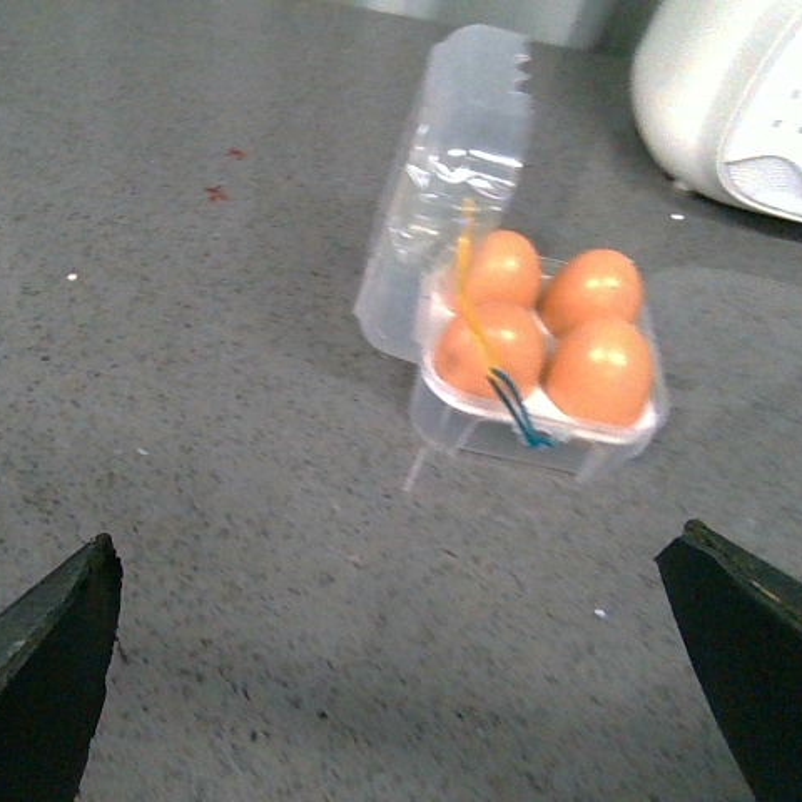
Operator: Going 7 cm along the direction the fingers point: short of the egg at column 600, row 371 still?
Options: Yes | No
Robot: Yes
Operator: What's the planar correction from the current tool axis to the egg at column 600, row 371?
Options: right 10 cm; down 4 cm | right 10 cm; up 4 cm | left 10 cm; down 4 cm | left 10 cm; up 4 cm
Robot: right 10 cm; down 4 cm
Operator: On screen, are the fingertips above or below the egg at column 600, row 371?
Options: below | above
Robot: below
